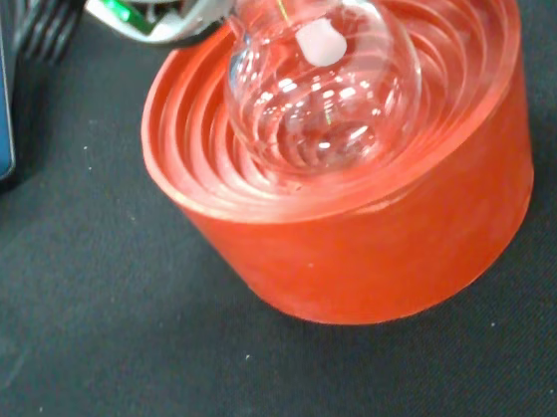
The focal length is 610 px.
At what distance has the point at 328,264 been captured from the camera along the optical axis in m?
0.134

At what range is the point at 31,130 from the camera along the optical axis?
270 millimetres

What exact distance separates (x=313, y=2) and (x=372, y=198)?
5.3 cm

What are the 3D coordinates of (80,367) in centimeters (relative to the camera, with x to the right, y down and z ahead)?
(-5.9, 4.8, 18.4)

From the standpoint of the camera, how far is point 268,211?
129mm

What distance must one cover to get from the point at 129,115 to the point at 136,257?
2.92 inches

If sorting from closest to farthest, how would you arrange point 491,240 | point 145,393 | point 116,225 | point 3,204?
1. point 491,240
2. point 145,393
3. point 116,225
4. point 3,204

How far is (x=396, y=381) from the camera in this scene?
0.146 m

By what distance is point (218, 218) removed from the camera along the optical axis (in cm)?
13.1

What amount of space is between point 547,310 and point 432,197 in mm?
46

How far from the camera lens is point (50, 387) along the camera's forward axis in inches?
7.23

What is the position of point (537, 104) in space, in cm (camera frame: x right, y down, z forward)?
(7.6, -3.0, 17.9)

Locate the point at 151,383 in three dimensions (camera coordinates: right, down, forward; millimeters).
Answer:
(-35, 49, 171)

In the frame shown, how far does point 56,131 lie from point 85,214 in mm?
57

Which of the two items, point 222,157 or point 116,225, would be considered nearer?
point 222,157

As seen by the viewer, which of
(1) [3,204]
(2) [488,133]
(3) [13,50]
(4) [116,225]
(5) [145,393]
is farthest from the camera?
(3) [13,50]

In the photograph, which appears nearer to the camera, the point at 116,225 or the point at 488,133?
the point at 488,133

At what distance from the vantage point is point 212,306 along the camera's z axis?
179mm

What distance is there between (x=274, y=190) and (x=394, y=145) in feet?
0.104

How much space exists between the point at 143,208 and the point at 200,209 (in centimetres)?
8.6

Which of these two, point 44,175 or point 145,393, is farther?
point 44,175

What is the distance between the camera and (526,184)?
15.5 centimetres

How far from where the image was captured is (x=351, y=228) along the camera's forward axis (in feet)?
0.406
